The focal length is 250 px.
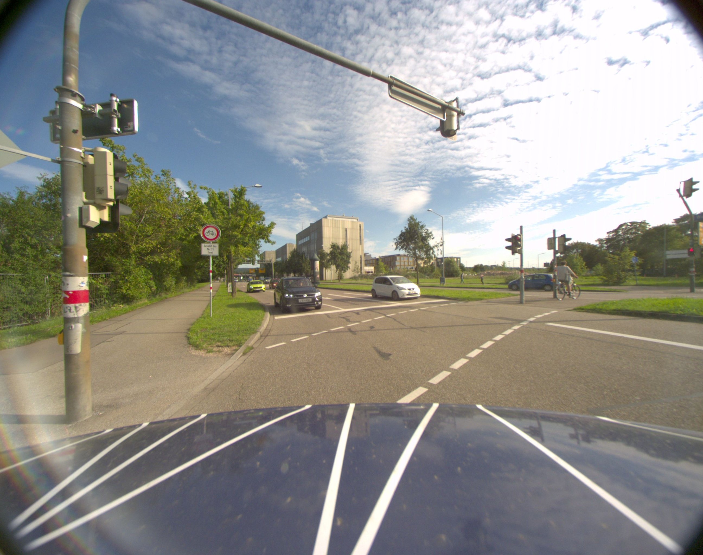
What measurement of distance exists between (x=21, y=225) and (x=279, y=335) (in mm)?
9197

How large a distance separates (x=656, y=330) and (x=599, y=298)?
1624cm

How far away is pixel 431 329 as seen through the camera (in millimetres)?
7339

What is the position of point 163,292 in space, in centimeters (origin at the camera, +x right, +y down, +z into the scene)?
(-1502, 95, 1957)

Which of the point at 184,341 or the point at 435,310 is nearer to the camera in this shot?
the point at 184,341

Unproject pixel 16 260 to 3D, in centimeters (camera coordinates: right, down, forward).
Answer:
(-1140, -66, 837)

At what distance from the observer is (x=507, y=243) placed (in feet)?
37.2

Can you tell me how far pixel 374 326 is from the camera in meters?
8.24

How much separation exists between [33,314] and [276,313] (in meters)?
8.64

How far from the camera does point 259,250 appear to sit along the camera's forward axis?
47899 millimetres

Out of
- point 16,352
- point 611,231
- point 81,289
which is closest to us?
point 16,352

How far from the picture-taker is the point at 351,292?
2358 cm

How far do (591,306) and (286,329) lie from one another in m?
12.5

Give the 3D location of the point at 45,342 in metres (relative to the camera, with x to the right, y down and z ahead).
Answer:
(-8.09, 1.63, 6.51)

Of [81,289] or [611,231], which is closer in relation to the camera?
[81,289]

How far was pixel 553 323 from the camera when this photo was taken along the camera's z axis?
24.0ft

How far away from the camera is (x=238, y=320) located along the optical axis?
9.35m

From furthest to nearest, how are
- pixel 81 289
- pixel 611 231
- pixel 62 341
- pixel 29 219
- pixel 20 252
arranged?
pixel 611 231 > pixel 81 289 > pixel 29 219 > pixel 20 252 > pixel 62 341

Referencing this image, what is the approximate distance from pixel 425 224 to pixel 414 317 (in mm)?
30414

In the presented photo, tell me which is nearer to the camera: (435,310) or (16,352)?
(16,352)

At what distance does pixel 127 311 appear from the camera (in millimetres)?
11705

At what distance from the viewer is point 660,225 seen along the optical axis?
195 feet

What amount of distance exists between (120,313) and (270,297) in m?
11.6
